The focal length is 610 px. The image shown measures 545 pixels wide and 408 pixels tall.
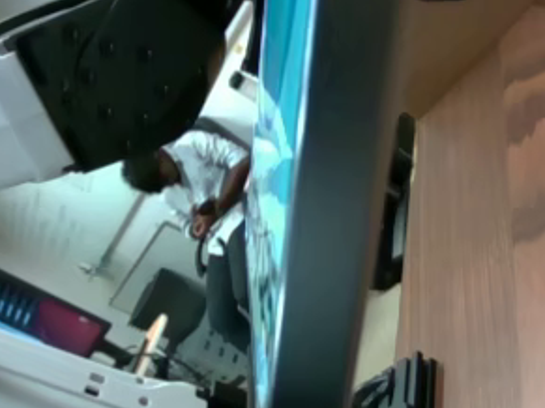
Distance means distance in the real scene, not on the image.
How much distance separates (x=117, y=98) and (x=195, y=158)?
2360 millimetres

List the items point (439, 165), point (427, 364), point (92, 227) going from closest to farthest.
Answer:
point (427, 364) → point (439, 165) → point (92, 227)

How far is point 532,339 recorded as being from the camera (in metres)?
0.384

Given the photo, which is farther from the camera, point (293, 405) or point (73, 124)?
point (73, 124)

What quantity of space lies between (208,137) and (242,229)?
0.428 metres

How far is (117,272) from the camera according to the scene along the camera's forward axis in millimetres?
3363

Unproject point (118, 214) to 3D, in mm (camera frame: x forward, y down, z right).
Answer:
(3131, 57, -789)

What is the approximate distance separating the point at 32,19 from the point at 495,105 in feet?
1.575

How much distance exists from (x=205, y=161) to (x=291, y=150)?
2525 millimetres

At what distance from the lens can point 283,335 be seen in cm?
5.1

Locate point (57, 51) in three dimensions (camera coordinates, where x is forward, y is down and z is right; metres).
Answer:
(0.224, -0.055, -0.078)

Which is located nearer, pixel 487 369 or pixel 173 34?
pixel 173 34

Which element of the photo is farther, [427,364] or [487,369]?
[427,364]

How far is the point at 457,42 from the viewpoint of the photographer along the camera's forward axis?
682 millimetres

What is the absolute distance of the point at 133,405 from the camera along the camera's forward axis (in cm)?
33.1

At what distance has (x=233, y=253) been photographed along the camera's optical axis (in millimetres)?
2368

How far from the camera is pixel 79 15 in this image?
0.217 meters

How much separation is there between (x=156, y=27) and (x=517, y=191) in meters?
0.364

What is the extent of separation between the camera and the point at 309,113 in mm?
46

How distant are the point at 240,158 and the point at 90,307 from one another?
5.129ft

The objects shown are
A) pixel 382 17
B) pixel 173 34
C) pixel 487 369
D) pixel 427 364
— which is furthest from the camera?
pixel 427 364

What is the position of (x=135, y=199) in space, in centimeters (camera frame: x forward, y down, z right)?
(307.0, -2.0, -68.7)

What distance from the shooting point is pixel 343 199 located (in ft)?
0.156
